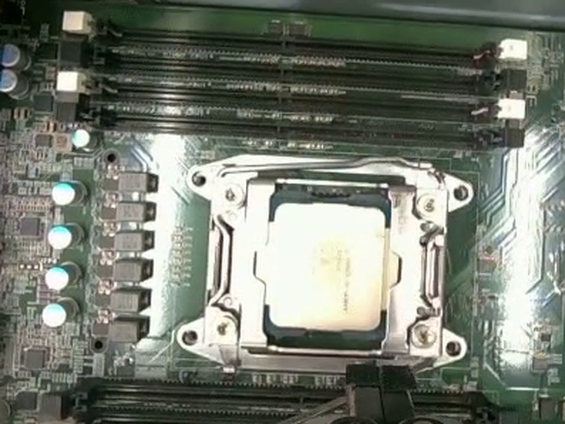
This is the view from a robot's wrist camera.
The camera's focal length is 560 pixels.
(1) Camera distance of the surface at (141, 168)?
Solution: I'd estimate 0.209 meters.
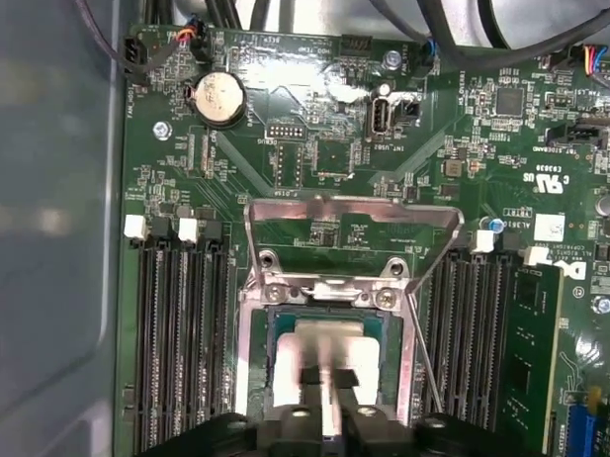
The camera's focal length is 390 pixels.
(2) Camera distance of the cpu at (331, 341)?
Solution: I'd estimate 0.163 meters.
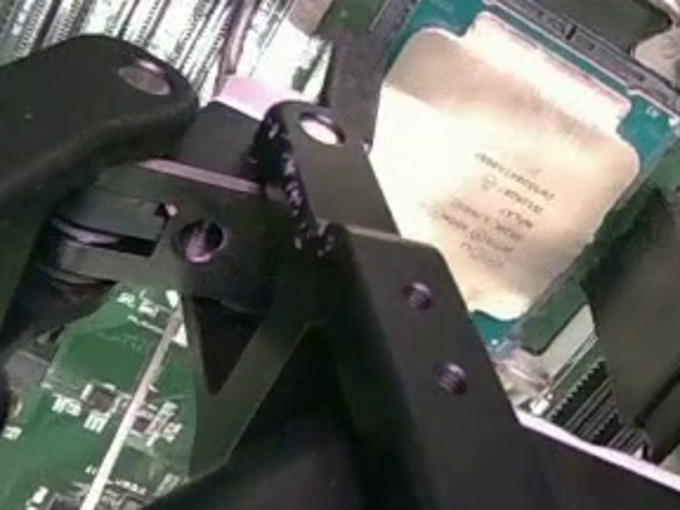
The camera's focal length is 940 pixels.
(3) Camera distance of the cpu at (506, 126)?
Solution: I'd estimate 0.144 meters.
